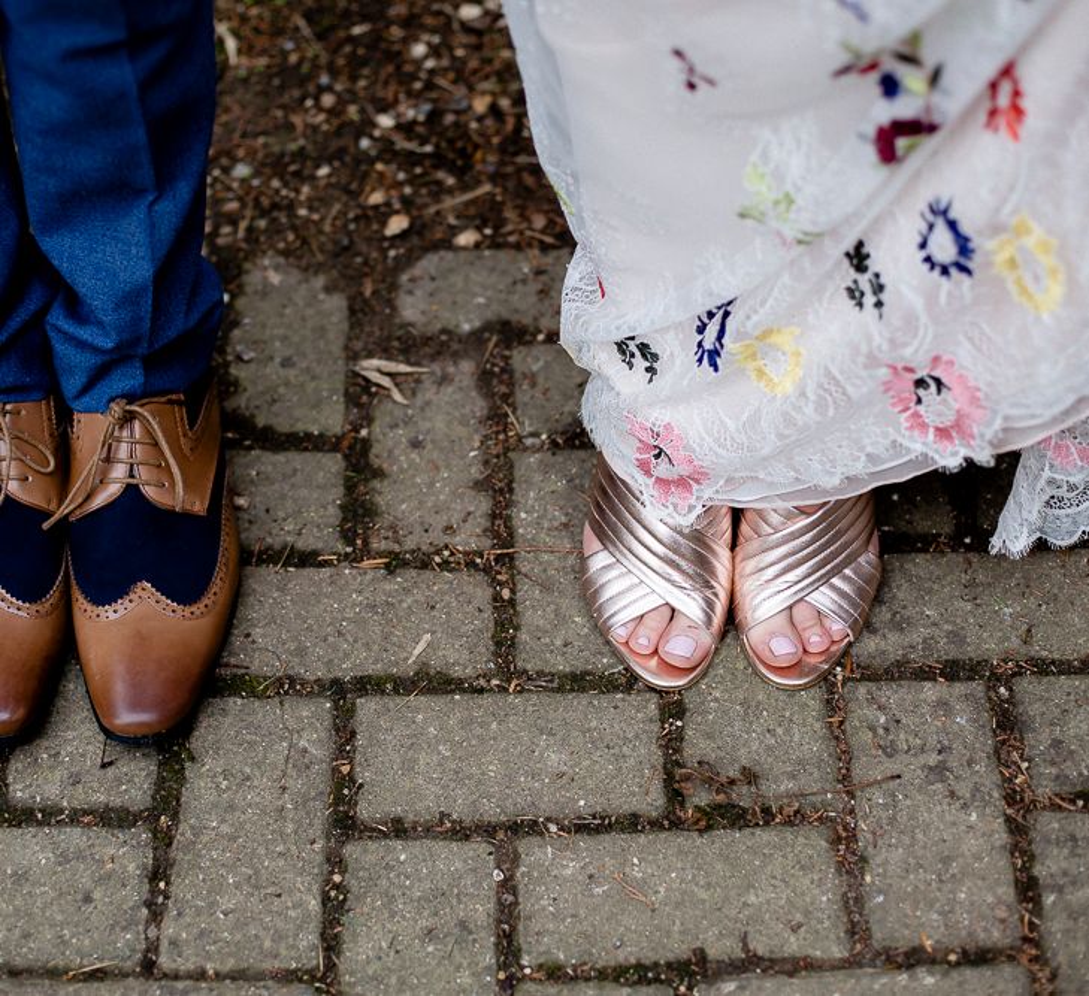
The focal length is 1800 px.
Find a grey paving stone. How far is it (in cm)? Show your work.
Pixel: (680, 896)
Edges: (522, 899), (838, 890)
Size in pixels = sqrt((838 - 522)^2 + (899 - 890)^2) = 316 px
Physical size: about 19.0 cm
Depth = focal length * physical size / size in pixels = 1800 * 19.0 / 316 = 108.2 cm
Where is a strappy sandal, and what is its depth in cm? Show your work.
Pixel: (655, 574)
Edges: (601, 457), (696, 678)
Size in pixels = sqrt((696 - 601)^2 + (678 - 457)^2) = 241 px
Physical size: about 15.5 cm
Depth = focal length * physical size / size in pixels = 1800 * 15.5 / 241 = 115.8 cm
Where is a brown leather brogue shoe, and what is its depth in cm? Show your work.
Pixel: (151, 559)
Edges: (145, 738), (154, 397)
Size in pixels = sqrt((154 - 145)^2 + (738 - 397)^2) = 341 px
Physical size: about 21.6 cm
Depth = focal length * physical size / size in pixels = 1800 * 21.6 / 341 = 114.0 cm
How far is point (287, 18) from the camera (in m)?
1.528
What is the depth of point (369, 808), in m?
1.115
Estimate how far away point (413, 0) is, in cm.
153.8
